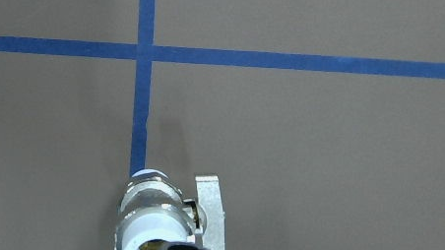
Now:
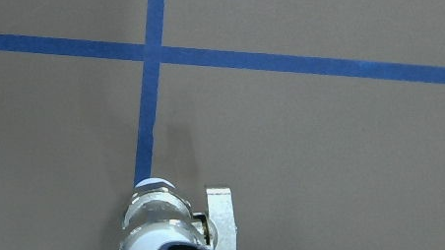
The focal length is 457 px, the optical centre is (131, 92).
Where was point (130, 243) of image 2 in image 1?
[125, 226]
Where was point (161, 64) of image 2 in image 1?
[153, 62]
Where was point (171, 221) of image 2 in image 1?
[163, 206]
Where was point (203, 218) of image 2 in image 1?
[193, 204]
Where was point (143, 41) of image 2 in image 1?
[135, 41]
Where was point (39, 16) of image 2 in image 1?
[38, 19]
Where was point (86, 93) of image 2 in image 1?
[83, 90]
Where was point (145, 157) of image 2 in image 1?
[139, 150]
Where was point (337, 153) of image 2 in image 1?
[318, 143]
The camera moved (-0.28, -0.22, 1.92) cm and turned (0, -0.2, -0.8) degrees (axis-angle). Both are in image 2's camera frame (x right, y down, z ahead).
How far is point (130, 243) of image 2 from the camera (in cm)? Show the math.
In image 1: (125, 226)
Lens distortion: small
With the camera's turn undone = (125, 226) rotated by (0, 0.2, 0.8) degrees = (125, 226)
Shift in y = 226 − 243 = -17 px
Pixels from centre = 226 − 92 = 134 px
Depth = (focal length × move down − pixels from centre × move ahead) ÷ shift = (457 × (-0.22) − 134 × 1.92) ÷ (-17) = (-100.54 − 257.28) ÷ (-17) = -357.82 ÷ (-17) = 21.0 cm
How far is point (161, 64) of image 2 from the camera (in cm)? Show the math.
In image 1: (153, 62)
Lens distortion: small
With the camera's turn undone = (153, 62) rotated by (0, 0.2, 0.8) degrees = (155, 62)
Shift in x = 155 − 161 = -6 px, too small to triangulate
Depth ≈ 27.7 cm
